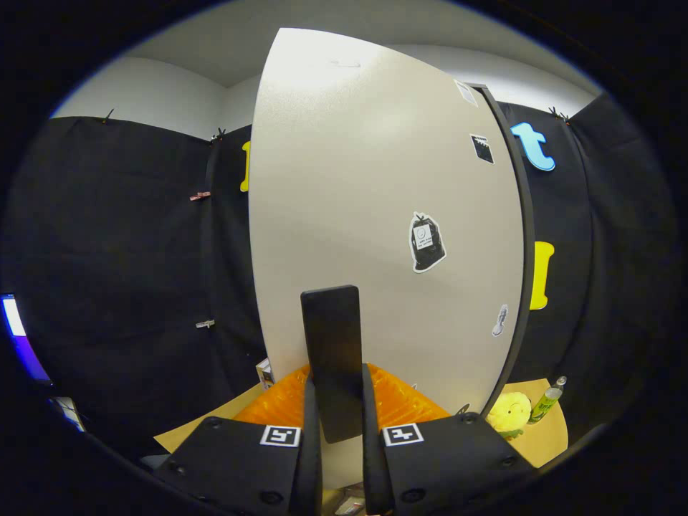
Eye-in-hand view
Let me know the depth of the yellow plush toy at pixel (509, 413). Use cm. Format: JSON
Answer:
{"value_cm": 37.1}
depth of pixel (211, 388)
Use cm. Format: JSON
Answer:
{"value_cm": 85.3}
How far apart are pixel (155, 308) and the yellow plush toy at pixel (509, 413) in real space, point to point in cm? Format: JSON
Answer:
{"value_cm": 128.8}
From this vantage point, how far off is pixel (249, 337) in cm? Format: JSON
Answer:
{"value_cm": 94.1}
What's the camera depth reading for pixel (155, 308) in cm? Format: JSON
Answer:
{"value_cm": 70.5}
Of pixel (198, 328) and pixel (530, 185), is the latter farther from the camera? Format: JSON
Answer:
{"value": false}
What is the true 3D distance from pixel (211, 388) to pixel (530, 185) in cm? Format: JSON
Answer:
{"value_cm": 172.2}
How much is the distance from pixel (164, 198) to pixel (249, 337) in cm? Format: JSON
Answer:
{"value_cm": 80.8}
